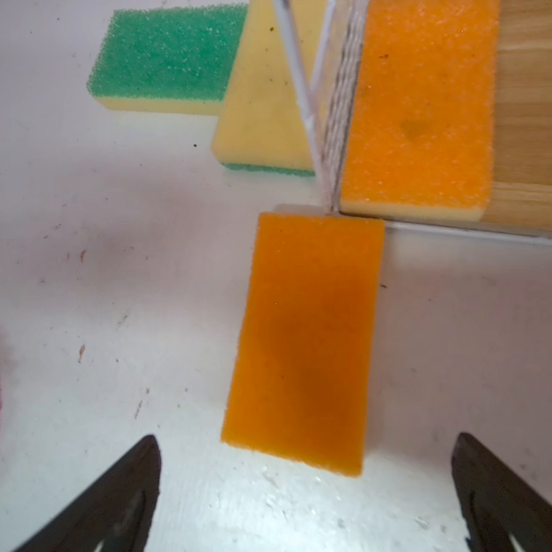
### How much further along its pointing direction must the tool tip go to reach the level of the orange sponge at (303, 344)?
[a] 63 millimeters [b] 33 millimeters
[a] 63 millimeters

